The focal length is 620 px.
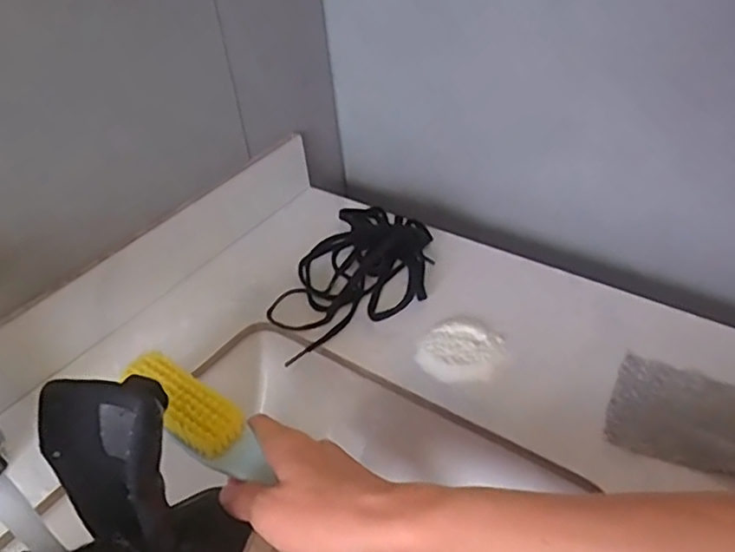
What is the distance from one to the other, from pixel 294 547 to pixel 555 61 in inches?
16.85

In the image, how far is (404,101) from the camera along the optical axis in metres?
0.646

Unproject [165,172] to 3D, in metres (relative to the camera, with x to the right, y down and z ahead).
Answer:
(-0.174, -0.089, 0.533)

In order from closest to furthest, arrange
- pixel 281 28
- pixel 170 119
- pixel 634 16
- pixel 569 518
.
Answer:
1. pixel 569 518
2. pixel 634 16
3. pixel 170 119
4. pixel 281 28

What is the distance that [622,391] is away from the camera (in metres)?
0.429

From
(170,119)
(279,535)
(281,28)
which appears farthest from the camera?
(281,28)

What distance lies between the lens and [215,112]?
54.0 cm

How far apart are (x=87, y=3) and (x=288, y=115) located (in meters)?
0.207

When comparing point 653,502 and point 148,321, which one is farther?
point 148,321

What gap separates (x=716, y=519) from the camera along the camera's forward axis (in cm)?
29.2

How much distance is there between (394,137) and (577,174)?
0.197 meters

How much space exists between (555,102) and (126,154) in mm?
376

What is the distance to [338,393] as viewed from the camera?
48.7 centimetres

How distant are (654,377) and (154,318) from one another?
15.61 inches

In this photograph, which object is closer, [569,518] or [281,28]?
[569,518]

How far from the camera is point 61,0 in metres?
0.458

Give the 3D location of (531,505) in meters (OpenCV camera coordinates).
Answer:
(0.082, 0.115, 0.310)

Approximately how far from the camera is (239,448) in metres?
0.398

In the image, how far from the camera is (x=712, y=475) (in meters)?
0.370

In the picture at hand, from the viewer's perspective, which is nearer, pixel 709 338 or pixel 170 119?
pixel 709 338

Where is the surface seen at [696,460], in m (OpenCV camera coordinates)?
(0.202, 0.113, 0.380)

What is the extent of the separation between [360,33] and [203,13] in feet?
0.568

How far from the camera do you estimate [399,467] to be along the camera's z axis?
47.2 centimetres
